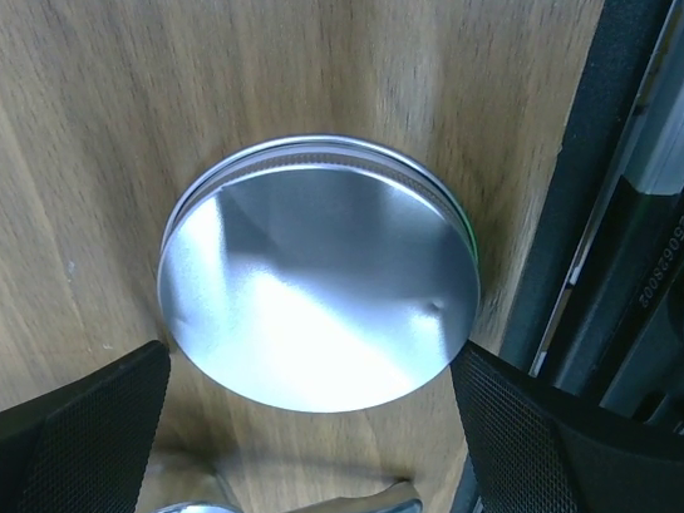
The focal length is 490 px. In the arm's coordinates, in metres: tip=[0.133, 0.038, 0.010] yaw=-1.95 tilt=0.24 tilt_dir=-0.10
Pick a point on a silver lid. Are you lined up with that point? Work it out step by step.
Silver lid: pixel (319, 282)
Where the gripper would land: (307, 353)
Gap right in the image ≈ 0.006 m
Gap up in the image ≈ 0.035 m
Image right, in the arm's axes = (cos(yaw), sin(yaw)) = (cos(-1.95), sin(-1.95)) = (-0.370, -0.929)
Image up, in the arm's axes = (-sin(yaw), cos(yaw)) = (0.929, -0.370)
Move = gap right * image right + gap up * image up = 0.006 * (-0.370, -0.929) + 0.035 * (0.929, -0.370) = (0.030, -0.019) m
Goal = tip + move = (0.133, 0.038) + (0.030, -0.019) = (0.163, 0.019) m
Distance to move = sqrt(0.030^2 + (-0.019)^2) = 0.036 m
Lined up (within 0.02 m)? 0.036 >= 0.02, so no
